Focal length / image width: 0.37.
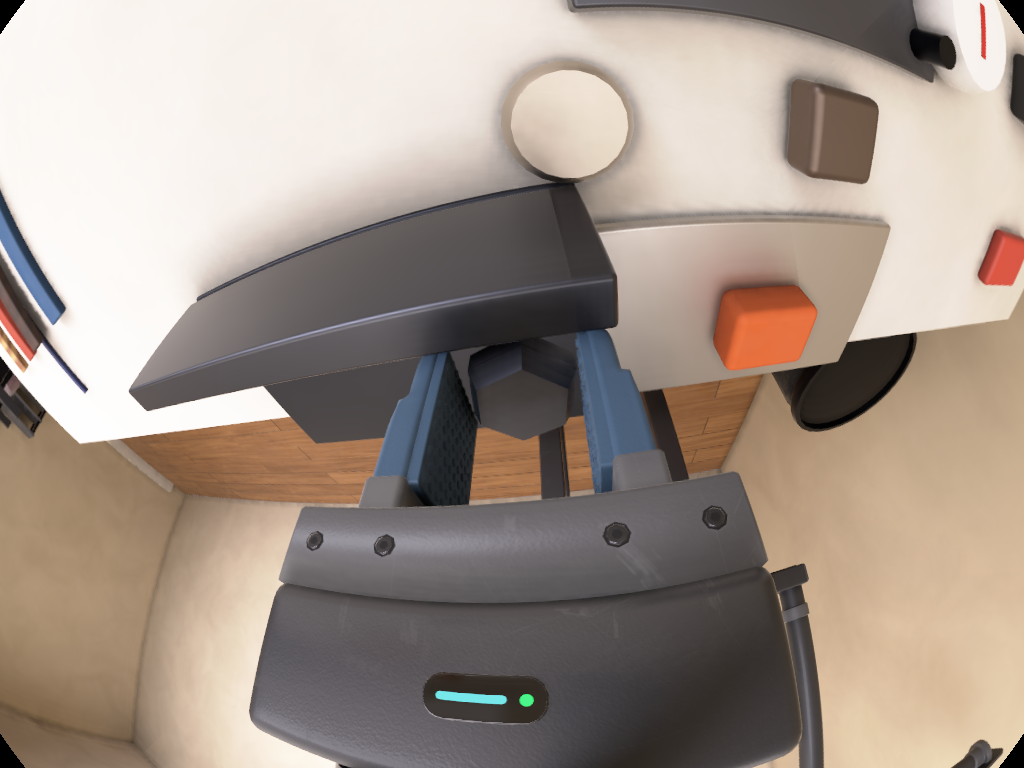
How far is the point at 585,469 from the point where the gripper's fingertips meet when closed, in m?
1.806

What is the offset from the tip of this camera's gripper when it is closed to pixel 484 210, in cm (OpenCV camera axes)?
(-1.5, -7.3, 1.6)

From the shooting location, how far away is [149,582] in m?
1.852

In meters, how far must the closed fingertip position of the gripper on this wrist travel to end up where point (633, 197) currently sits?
0.111

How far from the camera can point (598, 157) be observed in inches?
5.22

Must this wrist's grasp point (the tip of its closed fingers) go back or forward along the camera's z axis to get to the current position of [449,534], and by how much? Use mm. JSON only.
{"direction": "back", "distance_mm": 67}

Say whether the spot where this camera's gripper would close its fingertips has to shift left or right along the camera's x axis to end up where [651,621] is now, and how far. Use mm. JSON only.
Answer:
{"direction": "right", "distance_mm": 17}

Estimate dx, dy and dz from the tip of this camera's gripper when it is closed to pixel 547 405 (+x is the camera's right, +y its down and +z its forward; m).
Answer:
(0.008, 0.008, -0.008)

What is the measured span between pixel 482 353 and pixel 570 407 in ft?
0.118

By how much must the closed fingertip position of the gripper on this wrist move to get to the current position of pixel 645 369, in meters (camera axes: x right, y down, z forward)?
(0.086, -0.009, 0.109)

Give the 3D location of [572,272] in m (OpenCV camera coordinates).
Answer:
(0.017, -0.031, 0.101)

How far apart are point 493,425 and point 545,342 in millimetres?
34

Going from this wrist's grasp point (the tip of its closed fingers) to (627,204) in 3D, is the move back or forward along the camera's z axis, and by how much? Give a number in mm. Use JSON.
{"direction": "forward", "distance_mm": 33}

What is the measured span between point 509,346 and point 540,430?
0.033 metres

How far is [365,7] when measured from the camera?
0.090 metres

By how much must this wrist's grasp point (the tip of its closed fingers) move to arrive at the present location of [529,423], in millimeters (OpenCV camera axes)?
(3, 15, -2)

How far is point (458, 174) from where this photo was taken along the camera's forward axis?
0.155 meters

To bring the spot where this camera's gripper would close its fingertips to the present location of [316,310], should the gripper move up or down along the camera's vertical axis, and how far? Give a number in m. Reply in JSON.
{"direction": "up", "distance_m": 0.026}

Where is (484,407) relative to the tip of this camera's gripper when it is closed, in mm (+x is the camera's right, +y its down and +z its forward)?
(-13, 9, -7)

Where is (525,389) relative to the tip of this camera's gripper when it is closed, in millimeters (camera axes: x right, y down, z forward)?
(1, 3, -13)
